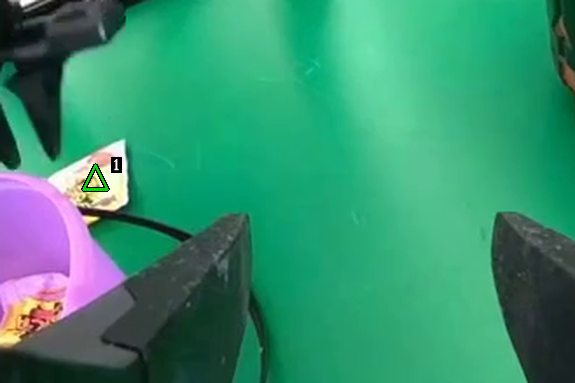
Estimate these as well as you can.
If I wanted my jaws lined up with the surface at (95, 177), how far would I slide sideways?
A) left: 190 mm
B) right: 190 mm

A

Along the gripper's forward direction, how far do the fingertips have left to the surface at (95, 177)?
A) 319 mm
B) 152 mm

A

